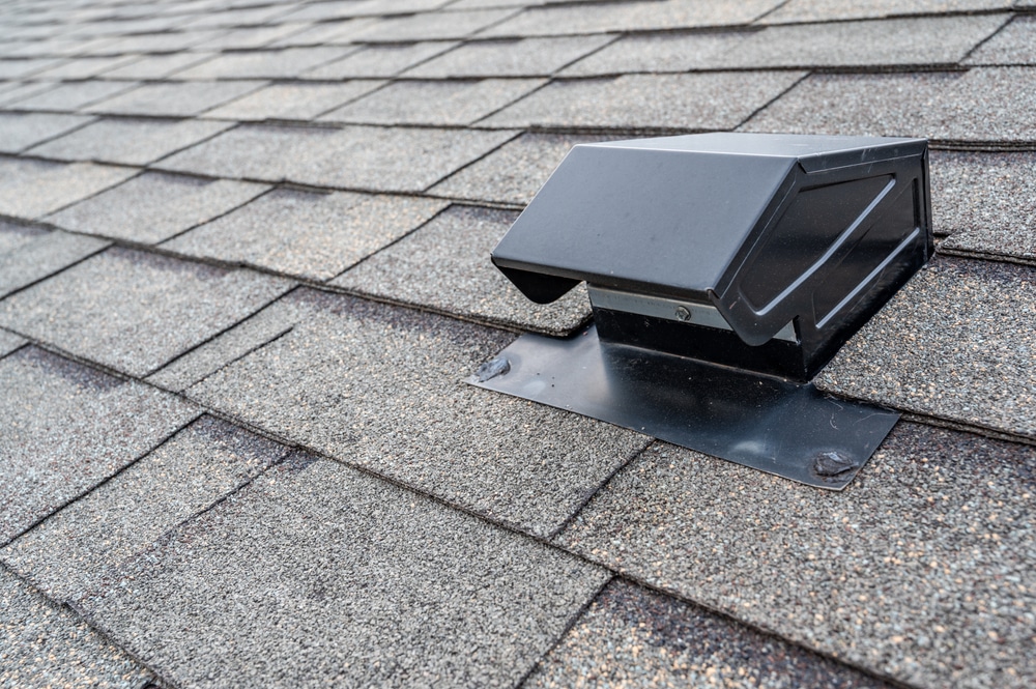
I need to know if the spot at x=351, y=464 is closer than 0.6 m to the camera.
no

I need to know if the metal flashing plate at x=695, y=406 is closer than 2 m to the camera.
yes

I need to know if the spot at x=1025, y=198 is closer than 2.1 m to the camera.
yes

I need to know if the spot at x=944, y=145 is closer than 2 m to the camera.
yes

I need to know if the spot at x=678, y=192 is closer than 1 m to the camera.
yes

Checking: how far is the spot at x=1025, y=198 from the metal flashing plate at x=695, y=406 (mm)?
295

